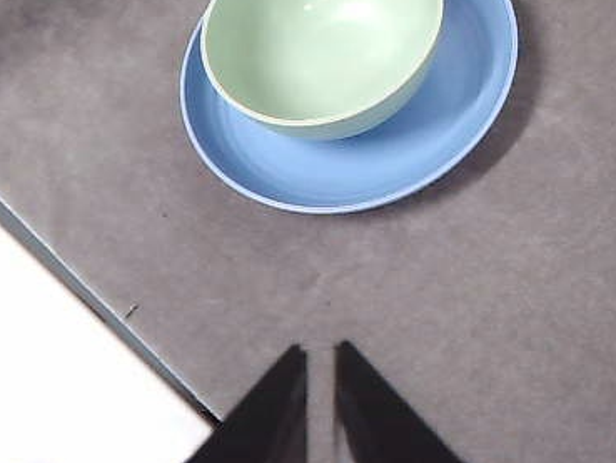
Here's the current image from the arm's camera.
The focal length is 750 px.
closest to lens, the spot at pixel (414, 50) or the spot at pixel (254, 430)	The spot at pixel (254, 430).
the spot at pixel (344, 61) to the spot at pixel (254, 430) straight line	37 cm.
the spot at pixel (60, 316) distance from the spot at pixel (104, 418)	7 cm.
the spot at pixel (314, 395) depth value	38 cm.
